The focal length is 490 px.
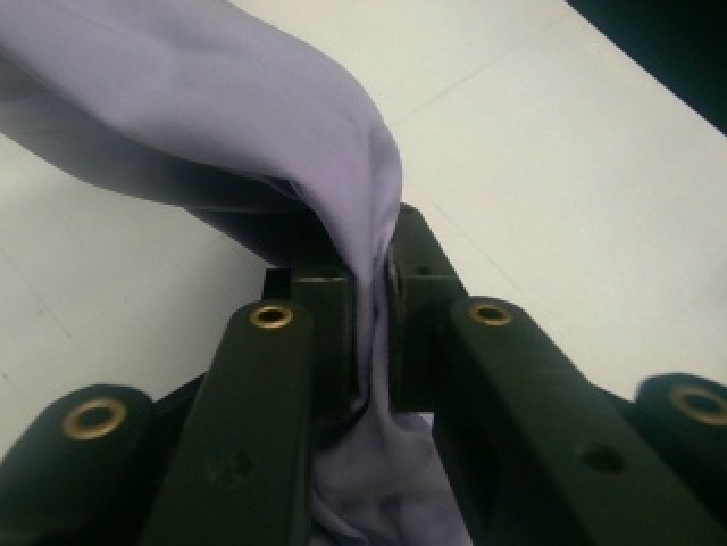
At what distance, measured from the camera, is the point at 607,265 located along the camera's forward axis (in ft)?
1.121

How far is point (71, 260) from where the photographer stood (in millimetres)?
231

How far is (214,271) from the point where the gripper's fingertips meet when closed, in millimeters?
163

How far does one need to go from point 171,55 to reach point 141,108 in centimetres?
1.3

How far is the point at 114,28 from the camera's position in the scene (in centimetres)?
9.1

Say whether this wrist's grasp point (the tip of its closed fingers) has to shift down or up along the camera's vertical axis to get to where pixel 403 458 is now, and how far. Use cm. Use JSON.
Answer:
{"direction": "down", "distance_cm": 4.5}

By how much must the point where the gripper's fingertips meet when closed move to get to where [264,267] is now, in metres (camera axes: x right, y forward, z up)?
(-0.050, 0.156, -0.001)

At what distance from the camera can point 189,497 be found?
0.048 metres

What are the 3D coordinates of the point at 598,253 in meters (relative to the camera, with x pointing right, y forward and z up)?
(0.158, 0.344, 0.013)

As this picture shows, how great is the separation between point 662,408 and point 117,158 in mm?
105

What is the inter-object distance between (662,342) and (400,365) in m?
0.300

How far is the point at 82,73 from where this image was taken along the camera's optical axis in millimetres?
86

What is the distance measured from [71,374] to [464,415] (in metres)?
0.199

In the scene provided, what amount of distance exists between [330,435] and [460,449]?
0.105ft

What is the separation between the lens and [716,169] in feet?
1.384

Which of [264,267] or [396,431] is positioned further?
[264,267]

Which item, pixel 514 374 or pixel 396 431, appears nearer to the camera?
pixel 514 374

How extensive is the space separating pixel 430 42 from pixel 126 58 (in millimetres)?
343

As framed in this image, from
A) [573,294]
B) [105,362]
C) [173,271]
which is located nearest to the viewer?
[105,362]

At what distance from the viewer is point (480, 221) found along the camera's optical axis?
1.062 feet

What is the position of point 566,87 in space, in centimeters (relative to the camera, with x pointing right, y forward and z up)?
(16.6, 41.5, 15.2)

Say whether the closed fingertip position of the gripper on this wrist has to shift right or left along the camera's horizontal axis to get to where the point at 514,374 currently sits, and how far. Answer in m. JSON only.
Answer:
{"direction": "right", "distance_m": 0.024}

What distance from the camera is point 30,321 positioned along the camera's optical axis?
0.213 m

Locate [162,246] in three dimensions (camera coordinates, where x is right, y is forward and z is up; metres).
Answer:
(-0.104, 0.249, 0.014)

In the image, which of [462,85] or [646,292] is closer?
[646,292]

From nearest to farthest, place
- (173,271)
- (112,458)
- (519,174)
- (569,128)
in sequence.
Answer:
(112,458) → (173,271) → (519,174) → (569,128)

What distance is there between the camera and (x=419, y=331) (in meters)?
0.089
